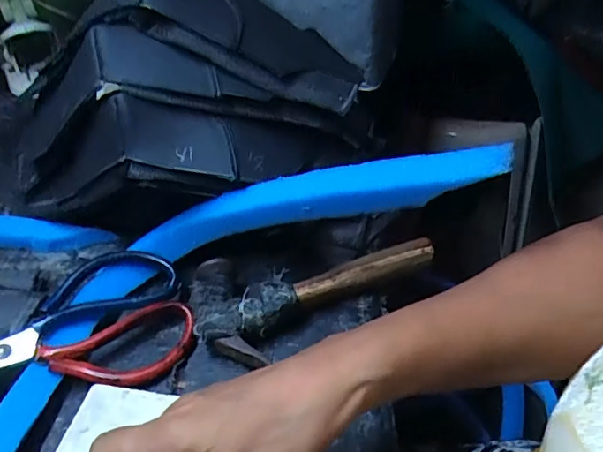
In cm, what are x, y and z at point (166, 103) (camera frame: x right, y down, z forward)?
(-9.2, -8.4, 36.2)

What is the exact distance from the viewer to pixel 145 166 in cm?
36.4

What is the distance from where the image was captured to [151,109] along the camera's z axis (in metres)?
0.361

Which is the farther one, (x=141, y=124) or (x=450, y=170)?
(x=141, y=124)

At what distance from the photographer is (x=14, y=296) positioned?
406 mm

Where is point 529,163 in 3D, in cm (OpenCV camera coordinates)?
(44.7, -12.2, 101.6)

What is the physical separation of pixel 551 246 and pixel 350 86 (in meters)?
0.198

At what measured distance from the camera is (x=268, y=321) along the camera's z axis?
369 millimetres

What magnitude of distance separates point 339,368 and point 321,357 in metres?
0.011

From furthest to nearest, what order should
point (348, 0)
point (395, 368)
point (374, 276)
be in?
1. point (348, 0)
2. point (374, 276)
3. point (395, 368)

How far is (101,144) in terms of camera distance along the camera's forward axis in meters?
0.372

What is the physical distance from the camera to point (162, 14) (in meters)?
0.358

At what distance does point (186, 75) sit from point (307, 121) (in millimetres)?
91

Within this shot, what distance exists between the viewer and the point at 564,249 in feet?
0.973

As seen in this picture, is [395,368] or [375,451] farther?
[375,451]

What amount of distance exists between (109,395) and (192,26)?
0.249 metres

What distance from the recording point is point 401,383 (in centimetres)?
25.0

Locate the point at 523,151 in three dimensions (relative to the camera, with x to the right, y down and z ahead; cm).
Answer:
(41.4, -13.9, 96.4)

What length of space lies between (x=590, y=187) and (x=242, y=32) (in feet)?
5.516

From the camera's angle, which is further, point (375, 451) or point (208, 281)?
point (208, 281)

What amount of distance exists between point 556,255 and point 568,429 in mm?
132

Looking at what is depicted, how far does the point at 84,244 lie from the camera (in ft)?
1.512

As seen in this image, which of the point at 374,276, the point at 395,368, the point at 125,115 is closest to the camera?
the point at 395,368
